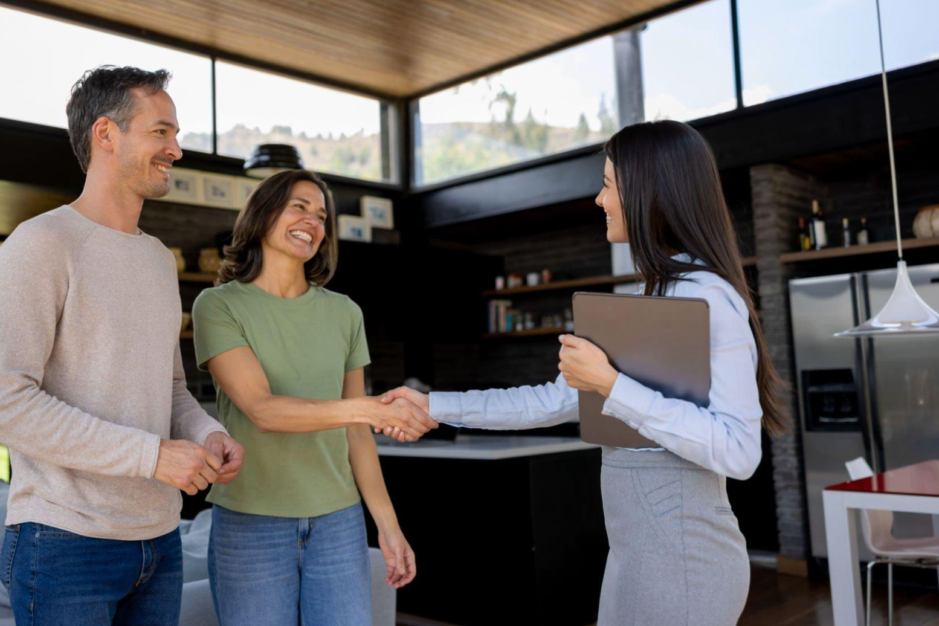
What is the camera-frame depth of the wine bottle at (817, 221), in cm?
540.2
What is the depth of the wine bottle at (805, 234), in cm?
552.0
